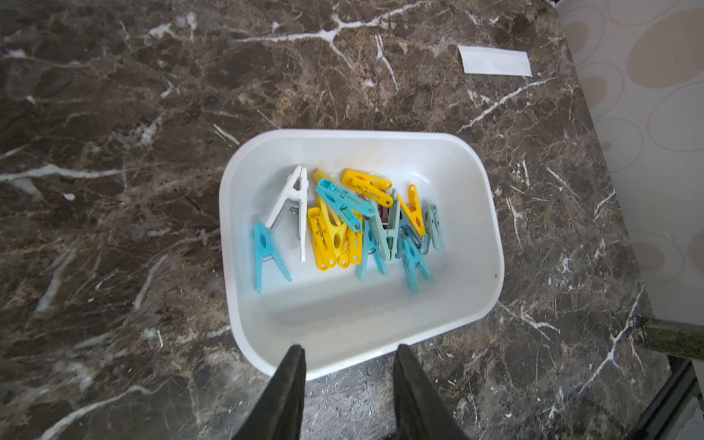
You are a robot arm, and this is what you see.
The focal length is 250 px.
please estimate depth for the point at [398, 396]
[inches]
Depth: 3.3 in.
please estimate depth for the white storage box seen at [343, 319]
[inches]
Depth: 9.2 in.
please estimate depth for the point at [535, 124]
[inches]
Depth: 15.7 in.
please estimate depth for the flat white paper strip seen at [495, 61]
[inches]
Depth: 14.9 in.
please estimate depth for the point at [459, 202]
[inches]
Depth: 10.8 in.
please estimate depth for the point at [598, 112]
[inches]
Depth: 20.0 in.
